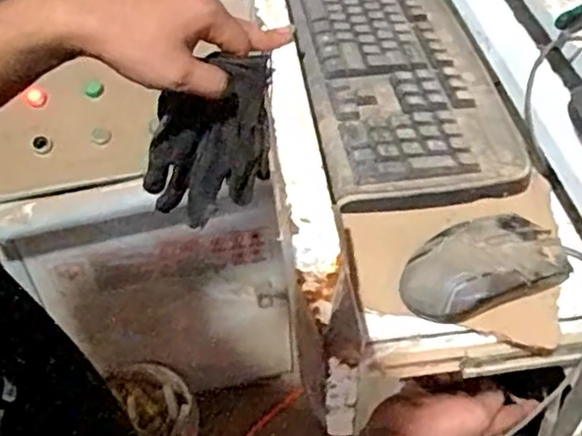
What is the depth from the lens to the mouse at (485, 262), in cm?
43.5
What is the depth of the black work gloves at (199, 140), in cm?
56.8
